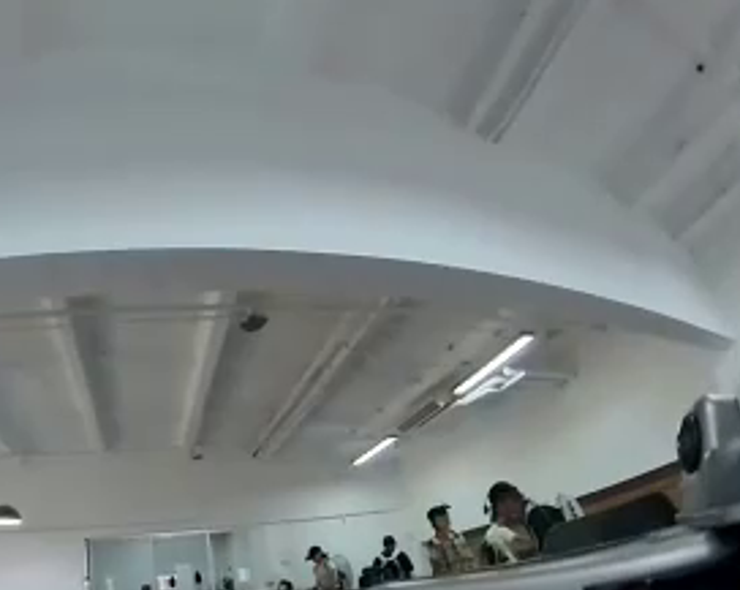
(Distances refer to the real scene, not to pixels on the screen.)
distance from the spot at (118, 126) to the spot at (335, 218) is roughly 3.3 feet
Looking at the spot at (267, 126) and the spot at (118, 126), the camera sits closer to the spot at (118, 126).
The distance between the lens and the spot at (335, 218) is 5.5 feet.
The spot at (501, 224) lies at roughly 7.5 feet from the camera.
